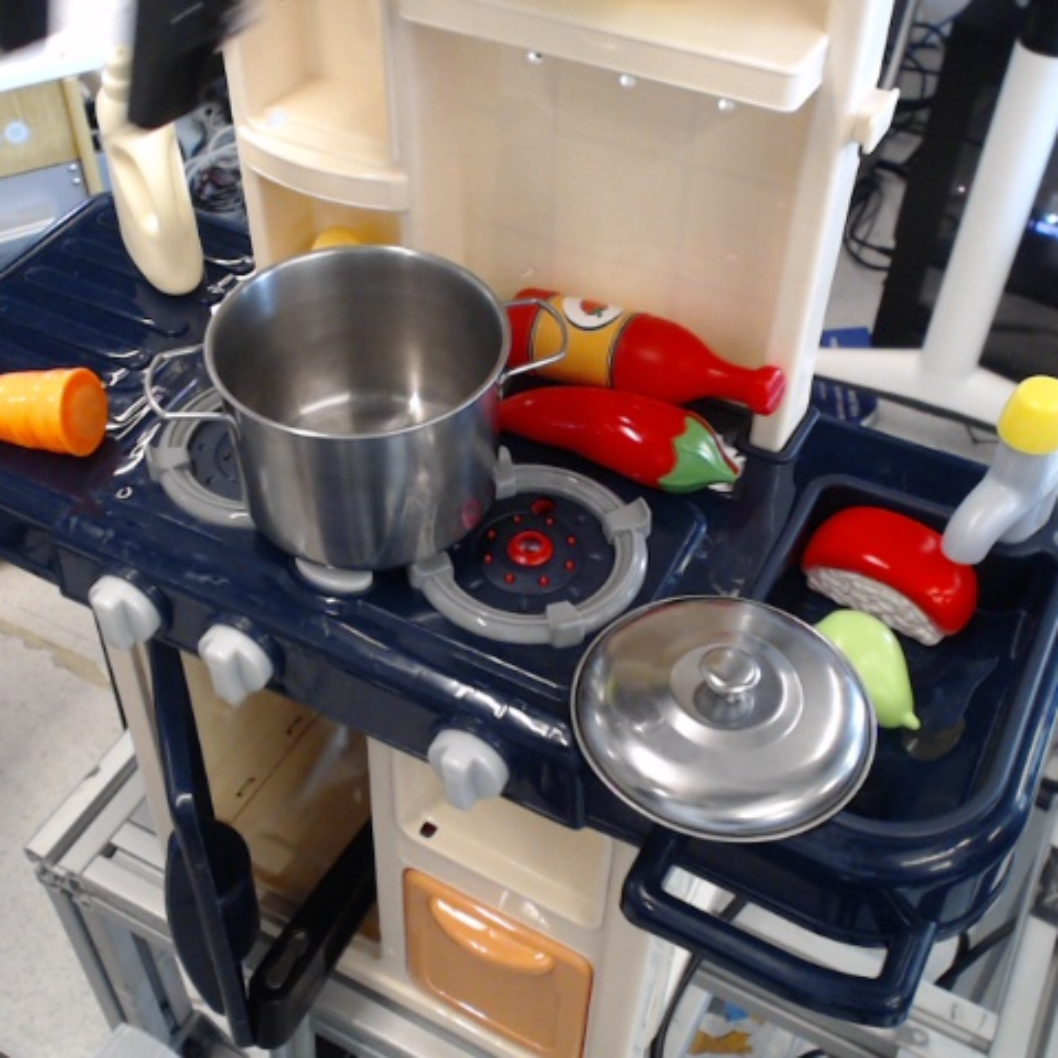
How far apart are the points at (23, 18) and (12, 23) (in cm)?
0.4
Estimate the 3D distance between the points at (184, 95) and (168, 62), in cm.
2.6
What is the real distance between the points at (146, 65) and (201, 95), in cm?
2.7
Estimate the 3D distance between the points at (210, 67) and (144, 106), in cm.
2.4
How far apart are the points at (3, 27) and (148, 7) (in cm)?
6.3
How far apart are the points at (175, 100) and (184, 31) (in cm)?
3.1
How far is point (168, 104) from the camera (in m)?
0.368
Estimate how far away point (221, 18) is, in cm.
35.1
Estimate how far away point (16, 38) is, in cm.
39.1
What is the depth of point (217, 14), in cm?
35.1
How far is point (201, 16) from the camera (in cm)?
35.4
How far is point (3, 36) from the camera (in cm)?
38.6
